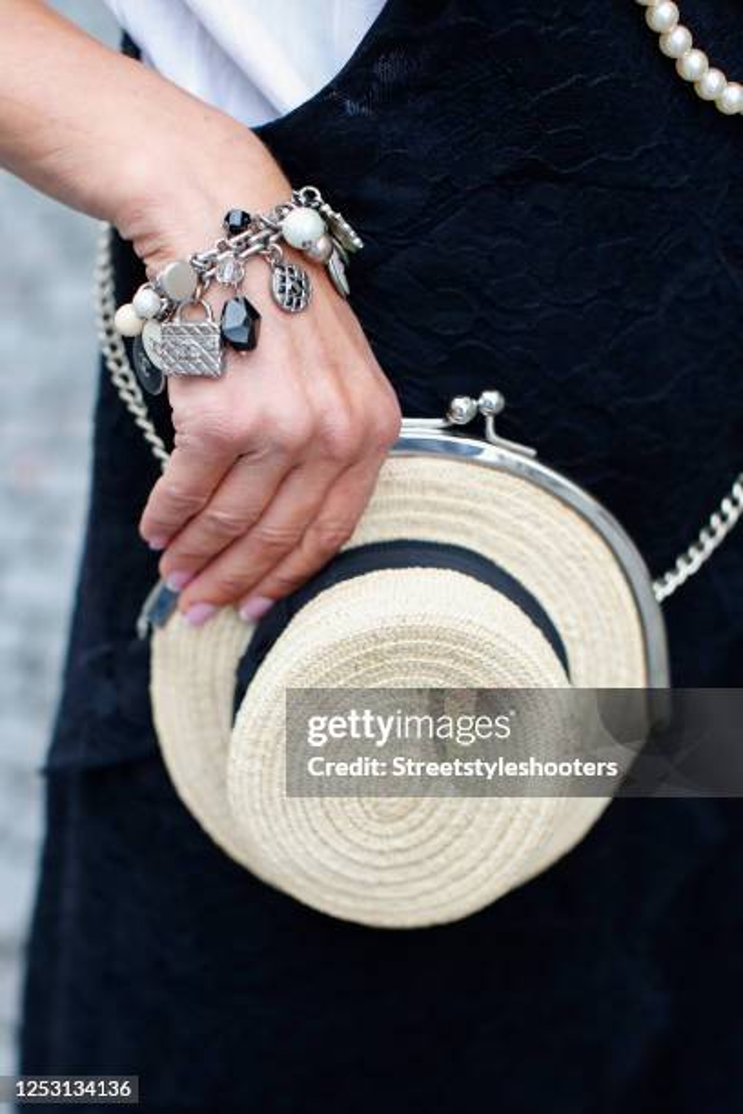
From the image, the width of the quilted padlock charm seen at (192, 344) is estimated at 2.1 cm.
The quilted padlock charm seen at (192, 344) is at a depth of 66.3 cm.
